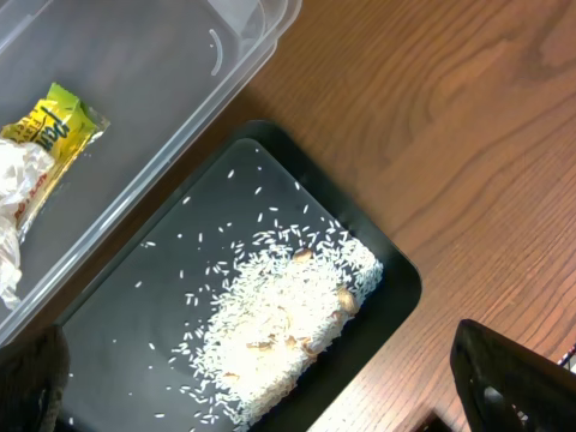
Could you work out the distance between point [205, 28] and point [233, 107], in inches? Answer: 2.2
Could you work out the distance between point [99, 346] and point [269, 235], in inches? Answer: 5.9
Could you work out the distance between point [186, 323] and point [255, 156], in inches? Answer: 5.4
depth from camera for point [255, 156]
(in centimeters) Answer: 28.9
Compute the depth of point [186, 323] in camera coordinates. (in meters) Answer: 0.290
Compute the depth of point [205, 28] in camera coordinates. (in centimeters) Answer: 26.7
